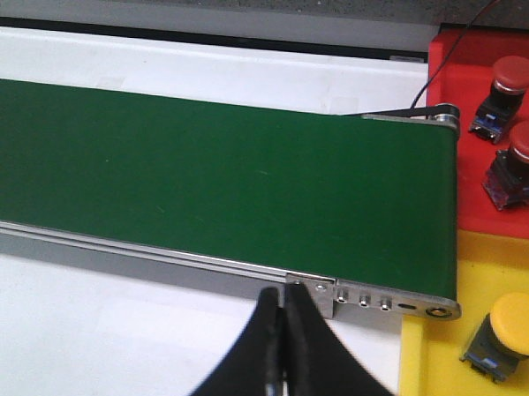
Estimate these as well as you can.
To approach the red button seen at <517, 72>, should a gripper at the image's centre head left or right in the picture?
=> right
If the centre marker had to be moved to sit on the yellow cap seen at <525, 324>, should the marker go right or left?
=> right
